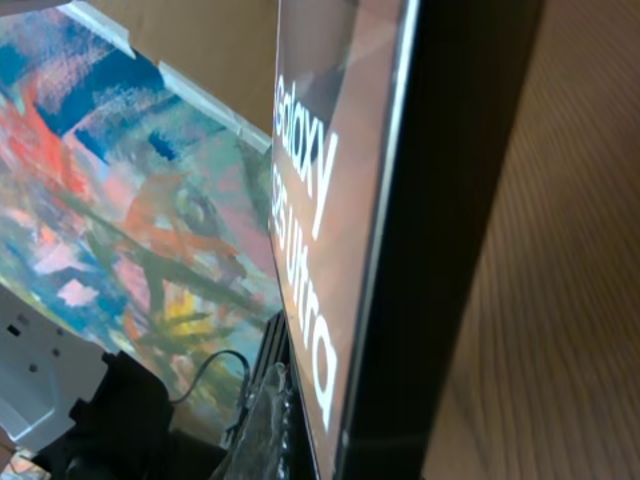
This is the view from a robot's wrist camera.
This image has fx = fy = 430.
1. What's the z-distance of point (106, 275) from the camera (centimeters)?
Roughly 114 cm.
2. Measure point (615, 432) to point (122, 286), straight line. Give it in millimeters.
Around 1187 mm.
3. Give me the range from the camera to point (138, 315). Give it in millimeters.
Roughly 1232 mm.
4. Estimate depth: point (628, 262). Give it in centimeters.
Around 21 cm.
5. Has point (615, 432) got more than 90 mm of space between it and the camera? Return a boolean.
True
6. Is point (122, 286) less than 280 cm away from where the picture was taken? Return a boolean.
True
